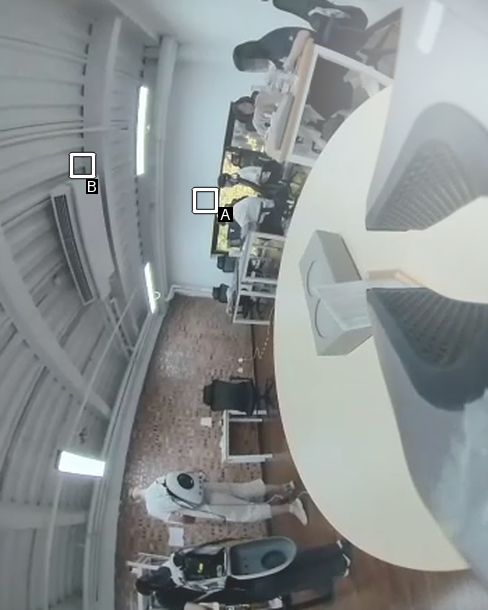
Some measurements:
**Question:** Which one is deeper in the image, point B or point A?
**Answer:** Point A.

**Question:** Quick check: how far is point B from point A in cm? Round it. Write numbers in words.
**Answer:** Two hundred twenty-one centimetres.

